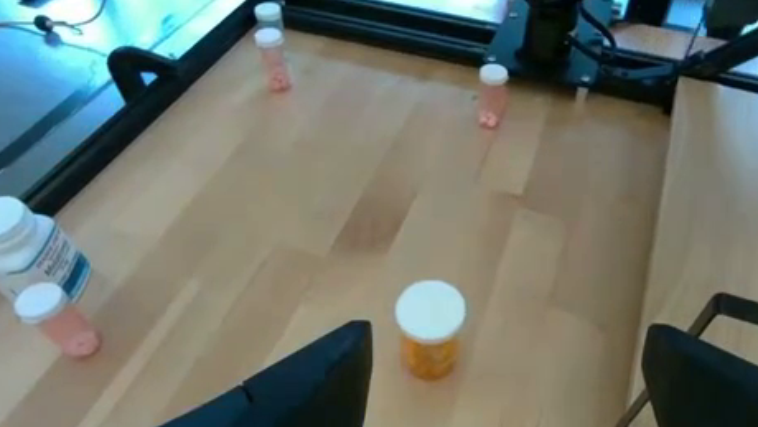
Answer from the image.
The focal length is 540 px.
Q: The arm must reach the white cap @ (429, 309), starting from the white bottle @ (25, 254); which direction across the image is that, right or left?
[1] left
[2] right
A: 2
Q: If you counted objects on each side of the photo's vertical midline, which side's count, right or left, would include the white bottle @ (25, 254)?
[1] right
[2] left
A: 2
